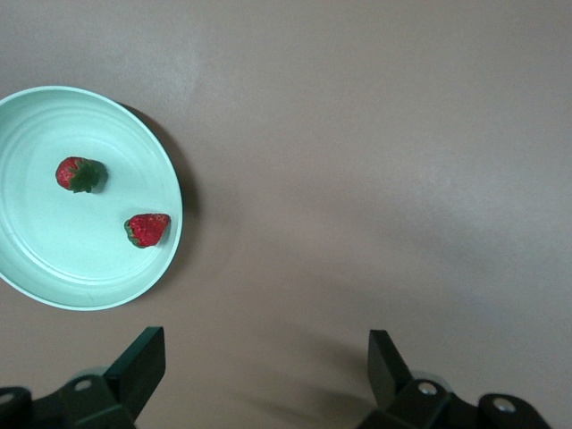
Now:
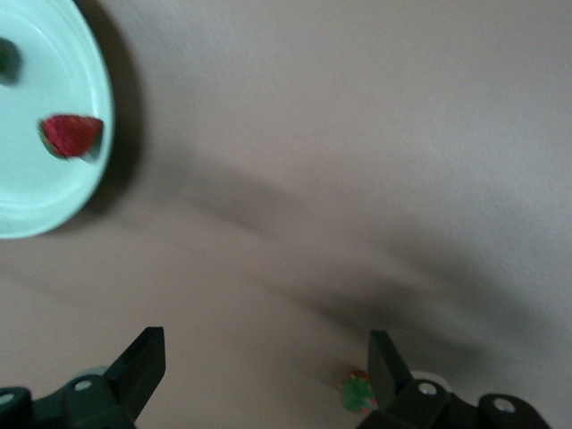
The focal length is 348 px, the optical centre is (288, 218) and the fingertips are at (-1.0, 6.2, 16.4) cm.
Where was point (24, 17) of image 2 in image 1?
[112, 145]
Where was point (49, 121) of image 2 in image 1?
[134, 221]
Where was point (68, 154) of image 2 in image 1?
[147, 244]
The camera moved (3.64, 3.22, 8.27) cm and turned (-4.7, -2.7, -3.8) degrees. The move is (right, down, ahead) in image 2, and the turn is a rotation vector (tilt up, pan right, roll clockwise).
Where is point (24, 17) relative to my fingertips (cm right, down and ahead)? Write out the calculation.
Same point in image 1: (112, 145)
Lens distortion: small
With the camera's turn undone = (112, 145) rotated by (4.7, 2.7, 3.8) degrees = (135, 106)
Shift in x = 135 - 24 = 111 px
Pixels from centre = 135 - 288 = -153 px
Depth = (focal length * move right - pixels from centre * move ahead) / shift = (348 * 3.64 - (-153) * 8.27) / 111 = (1266.72 - (-1265.31)) / 111 = 2532.03 / 111 = 22.8 cm
Right of the camera = (x - centre x) * depth / focal length = (24 - 288) * 22.8 / 348 = -17.3 cm
Down from the camera = (y - centre y) * depth / focal length = (17 - 218) * 22.8 / 348 = -13.2 cm
Offset = (right, down, depth) - fingertips = (-17.3, -13.2, 22.8) - (-1.0, 6.2, 16.4) = (-16.3, -19.4, 6.4) cm
Would the fingertips close on that exact spot? no
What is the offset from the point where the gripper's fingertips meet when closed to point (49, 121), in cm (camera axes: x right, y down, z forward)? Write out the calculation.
Same point in image 1: (134, 221)
Lens distortion: small
With the camera's turn undone = (134, 221) rotated by (4.7, 2.7, 3.8) degrees = (154, 183)
Shift in x = 154 - 49 = 105 px
Pixels from centre = 154 - 288 = -134 px
Depth = (focal length * move right - pixels from centre * move ahead) / shift = (348 * 3.64 - (-134) * 8.27) / 105 = (1266.72 - (-1108.18)) / 105 = 2374.9 / 105 = 22.6 cm
Right of the camera ≈ -15.7 cm
Down from the camera ≈ -6.4 cm
Offset = (right, down, depth) - fingertips = (-15.7, -6.4, 22.6) - (-1.0, 6.2, 16.4) = (-14.7, -12.6, 6.2) cm
Would the fingertips close on that exact spot? no
